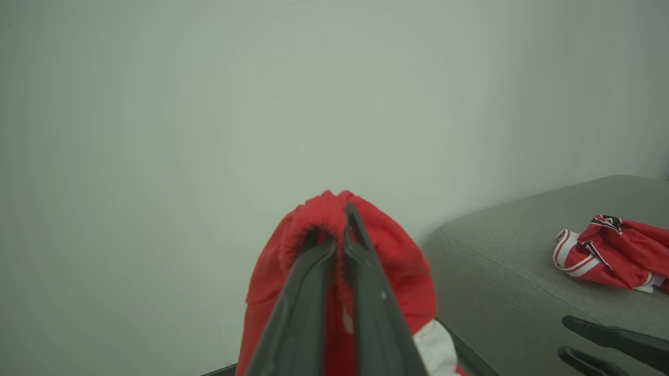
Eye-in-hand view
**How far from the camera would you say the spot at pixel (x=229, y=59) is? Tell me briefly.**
It's roughly 459 mm from the lens.

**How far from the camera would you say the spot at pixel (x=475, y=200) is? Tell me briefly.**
It's roughly 794 mm from the lens.

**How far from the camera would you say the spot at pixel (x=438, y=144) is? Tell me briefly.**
It's roughly 683 mm from the lens.

